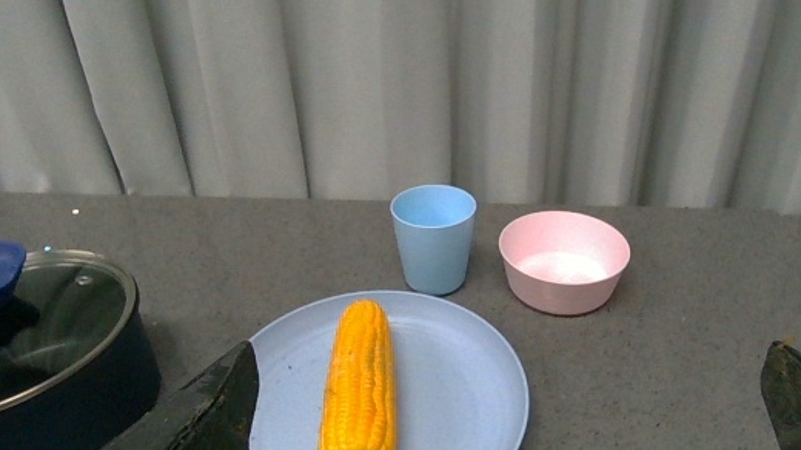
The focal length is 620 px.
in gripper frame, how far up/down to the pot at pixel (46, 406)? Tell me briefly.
Move the gripper 21.2 cm down.
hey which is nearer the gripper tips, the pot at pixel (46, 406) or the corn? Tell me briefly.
The corn, it's closer.
